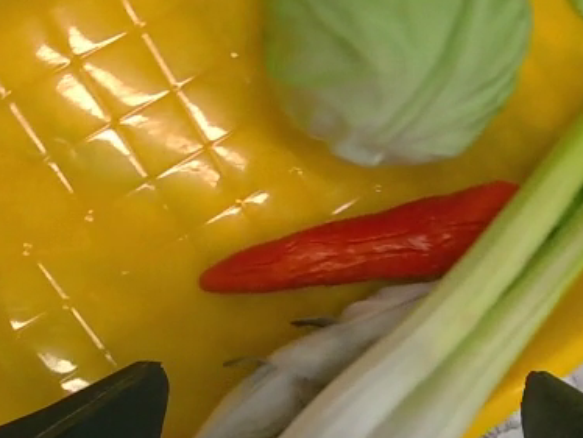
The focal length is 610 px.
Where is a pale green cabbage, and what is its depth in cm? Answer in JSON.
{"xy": [396, 28], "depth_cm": 18.6}
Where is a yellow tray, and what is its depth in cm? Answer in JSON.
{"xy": [77, 139], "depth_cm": 24.0}
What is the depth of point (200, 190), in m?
0.256
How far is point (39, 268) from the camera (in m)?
0.243
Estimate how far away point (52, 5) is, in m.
0.229
